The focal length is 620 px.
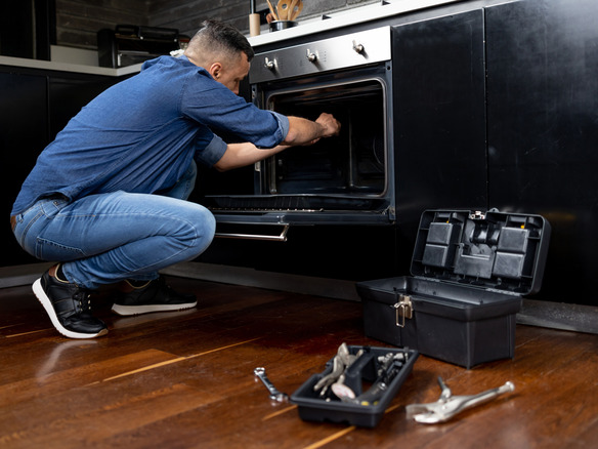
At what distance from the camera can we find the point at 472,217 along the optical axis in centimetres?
177

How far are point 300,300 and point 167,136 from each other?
826mm

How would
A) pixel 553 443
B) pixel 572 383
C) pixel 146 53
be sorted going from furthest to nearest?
pixel 146 53 > pixel 572 383 > pixel 553 443

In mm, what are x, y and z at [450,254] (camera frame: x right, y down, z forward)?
(431, 87, 1794)

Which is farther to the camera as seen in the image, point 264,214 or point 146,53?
point 146,53

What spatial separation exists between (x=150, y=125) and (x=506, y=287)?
109 cm

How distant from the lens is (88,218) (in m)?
1.73

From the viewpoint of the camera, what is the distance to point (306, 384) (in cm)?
115

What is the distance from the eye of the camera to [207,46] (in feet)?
6.05

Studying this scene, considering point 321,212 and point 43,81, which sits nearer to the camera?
point 321,212

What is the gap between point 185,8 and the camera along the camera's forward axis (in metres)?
4.21

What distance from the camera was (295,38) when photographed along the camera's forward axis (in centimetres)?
225

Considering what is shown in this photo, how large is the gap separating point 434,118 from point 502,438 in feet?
3.66

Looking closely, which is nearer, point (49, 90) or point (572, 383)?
point (572, 383)

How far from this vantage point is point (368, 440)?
1055 mm

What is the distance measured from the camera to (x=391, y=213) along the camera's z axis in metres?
2.02

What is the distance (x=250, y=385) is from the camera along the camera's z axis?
1335 millimetres

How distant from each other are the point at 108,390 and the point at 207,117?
0.79 meters

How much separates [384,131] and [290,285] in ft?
2.55

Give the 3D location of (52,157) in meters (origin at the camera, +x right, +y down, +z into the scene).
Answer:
(-0.73, -0.20, 1.77)

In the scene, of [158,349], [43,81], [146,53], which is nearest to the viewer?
[158,349]

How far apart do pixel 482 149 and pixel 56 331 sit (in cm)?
140

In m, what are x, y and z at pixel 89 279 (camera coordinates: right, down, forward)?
(-0.64, 0.17, 1.84)
